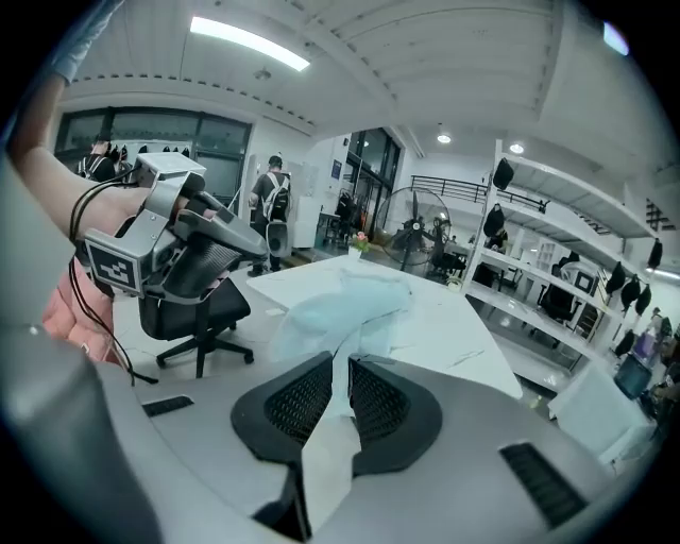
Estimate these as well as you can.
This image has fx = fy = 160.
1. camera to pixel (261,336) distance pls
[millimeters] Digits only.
1153
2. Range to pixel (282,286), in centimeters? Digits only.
42.7
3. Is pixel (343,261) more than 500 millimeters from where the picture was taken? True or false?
True
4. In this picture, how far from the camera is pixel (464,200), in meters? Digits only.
5.188
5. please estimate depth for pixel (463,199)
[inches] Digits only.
204.7
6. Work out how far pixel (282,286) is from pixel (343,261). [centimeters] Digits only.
44.4
